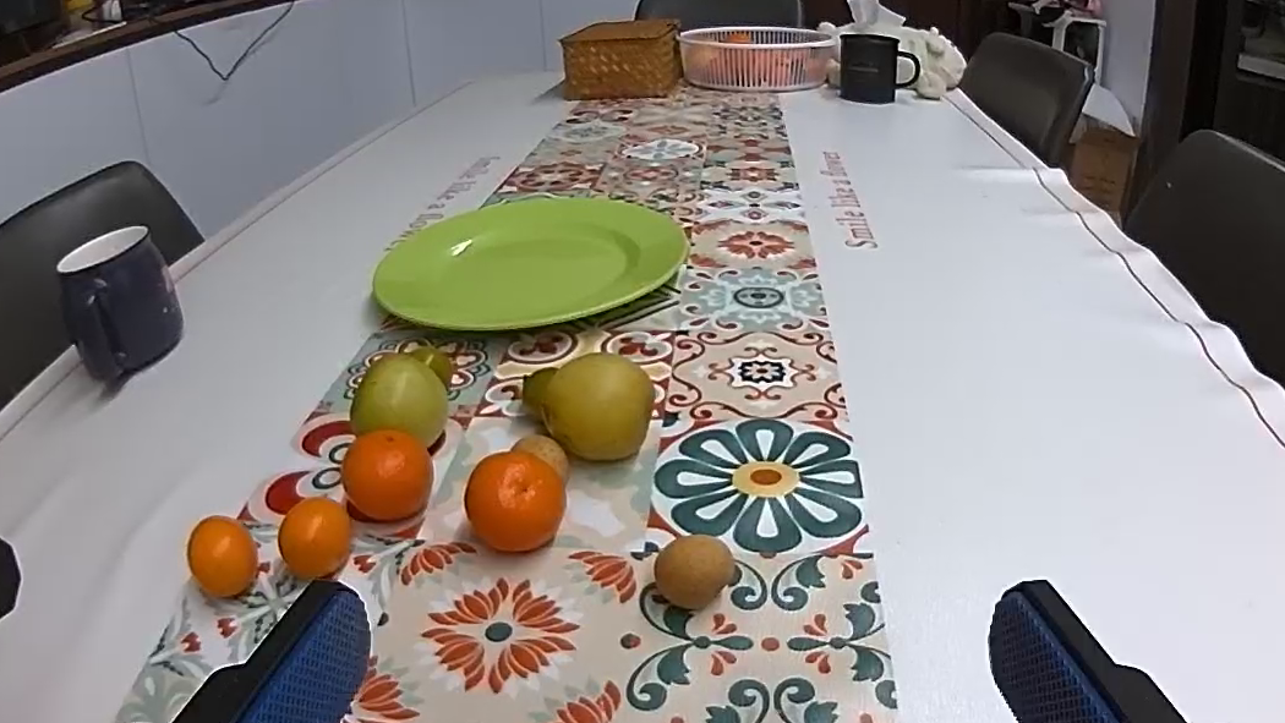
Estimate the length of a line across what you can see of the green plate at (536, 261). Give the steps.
Real size ≈ 21.7 cm
Opposite edges: (374, 291), (684, 235)
Apparent size = √((684 - 374)² + (291 - 235)²) = 315 px
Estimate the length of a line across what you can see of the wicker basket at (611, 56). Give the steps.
Real size ≈ 16.5 cm
Opposite edges: (564, 63), (677, 56)
Apparent size = √((677 - 564)² + (63 - 56)²) = 113 px
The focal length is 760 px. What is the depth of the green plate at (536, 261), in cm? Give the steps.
Depth = focal length · real size / apparent size = 760 · 21.7 / 315 = 52.4 cm
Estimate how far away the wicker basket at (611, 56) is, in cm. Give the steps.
Depth = focal length · real size / apparent size = 760 · 16.5 / 113 = 111.0 cm
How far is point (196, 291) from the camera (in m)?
0.543
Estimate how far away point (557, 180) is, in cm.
71.8
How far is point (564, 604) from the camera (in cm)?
26.9
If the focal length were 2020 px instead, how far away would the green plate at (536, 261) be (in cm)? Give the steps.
Depth = focal length · real size / apparent size = 2020 · 21.7 / 315 = 139.2 cm
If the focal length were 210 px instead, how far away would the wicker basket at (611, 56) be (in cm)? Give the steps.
Depth = focal length · real size / apparent size = 210 · 16.5 / 113 = 30.7 cm
